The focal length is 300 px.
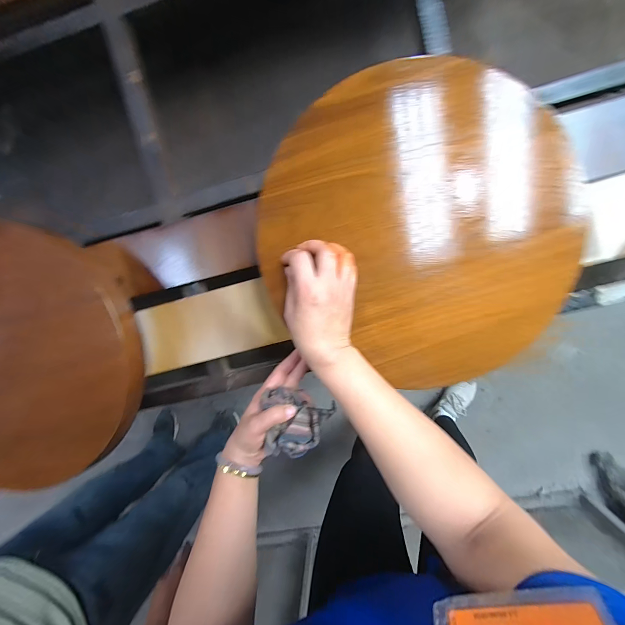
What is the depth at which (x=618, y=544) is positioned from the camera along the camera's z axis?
95.9 centimetres

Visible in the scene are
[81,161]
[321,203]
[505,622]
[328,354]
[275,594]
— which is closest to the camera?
[505,622]

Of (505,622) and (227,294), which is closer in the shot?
(505,622)

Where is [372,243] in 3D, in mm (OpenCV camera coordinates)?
(78, -90, 389)

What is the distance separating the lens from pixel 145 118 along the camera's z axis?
1.648 feet

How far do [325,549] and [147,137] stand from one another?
31.93 inches

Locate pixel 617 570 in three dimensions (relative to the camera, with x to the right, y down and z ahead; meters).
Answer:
(0.957, 0.810, 0.935)

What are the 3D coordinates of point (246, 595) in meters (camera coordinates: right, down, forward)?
(-0.080, 0.341, 0.358)

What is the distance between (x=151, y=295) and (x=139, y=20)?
57.8cm

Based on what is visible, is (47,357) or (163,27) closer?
(47,357)

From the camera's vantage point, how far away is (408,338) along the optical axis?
402mm

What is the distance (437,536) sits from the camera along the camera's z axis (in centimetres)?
29.0

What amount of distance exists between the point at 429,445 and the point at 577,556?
1290mm

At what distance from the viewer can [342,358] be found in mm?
348

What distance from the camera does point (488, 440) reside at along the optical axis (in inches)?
45.54

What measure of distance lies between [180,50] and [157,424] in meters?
1.268

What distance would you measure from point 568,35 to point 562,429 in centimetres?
125.7

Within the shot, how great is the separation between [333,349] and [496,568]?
0.239 metres

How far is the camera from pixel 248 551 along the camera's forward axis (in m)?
0.380

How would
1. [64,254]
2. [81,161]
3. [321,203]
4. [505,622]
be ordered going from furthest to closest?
[81,161], [64,254], [321,203], [505,622]

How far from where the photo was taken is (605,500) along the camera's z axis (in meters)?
1.097

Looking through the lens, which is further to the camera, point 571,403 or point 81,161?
point 571,403

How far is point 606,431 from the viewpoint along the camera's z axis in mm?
1252
